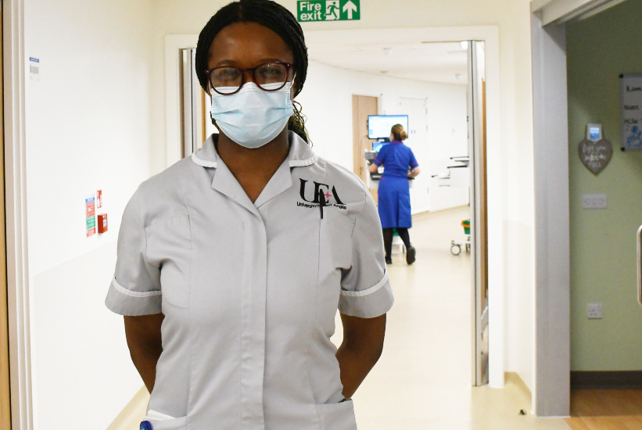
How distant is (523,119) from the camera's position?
4051mm

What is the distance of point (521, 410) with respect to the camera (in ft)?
13.0

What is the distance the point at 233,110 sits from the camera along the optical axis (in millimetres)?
1352

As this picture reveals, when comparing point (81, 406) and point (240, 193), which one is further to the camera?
point (81, 406)

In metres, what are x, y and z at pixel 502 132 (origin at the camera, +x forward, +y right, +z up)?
(4.30, 1.09, 0.50)

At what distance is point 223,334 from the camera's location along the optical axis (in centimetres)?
121

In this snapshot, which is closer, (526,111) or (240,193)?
(240,193)

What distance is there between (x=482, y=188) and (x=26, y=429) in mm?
2834

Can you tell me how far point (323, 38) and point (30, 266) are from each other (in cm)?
232

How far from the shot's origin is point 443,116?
1357cm

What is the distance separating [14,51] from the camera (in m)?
2.51

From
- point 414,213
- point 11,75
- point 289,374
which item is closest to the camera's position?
point 289,374

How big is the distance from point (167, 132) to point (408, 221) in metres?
4.28

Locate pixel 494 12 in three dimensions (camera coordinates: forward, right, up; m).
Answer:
(4.24, 1.03, 1.21)

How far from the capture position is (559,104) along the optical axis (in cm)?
374

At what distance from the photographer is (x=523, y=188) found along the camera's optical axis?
4.06 meters

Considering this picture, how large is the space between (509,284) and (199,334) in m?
3.45

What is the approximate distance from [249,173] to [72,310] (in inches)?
81.2

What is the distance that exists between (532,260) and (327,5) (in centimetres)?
190

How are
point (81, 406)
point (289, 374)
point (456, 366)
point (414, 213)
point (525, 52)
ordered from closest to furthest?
point (289, 374), point (81, 406), point (525, 52), point (456, 366), point (414, 213)

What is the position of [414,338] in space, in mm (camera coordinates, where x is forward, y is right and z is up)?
(5376, 696, -933)

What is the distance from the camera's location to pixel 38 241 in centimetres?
274

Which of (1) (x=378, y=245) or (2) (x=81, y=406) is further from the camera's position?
(2) (x=81, y=406)
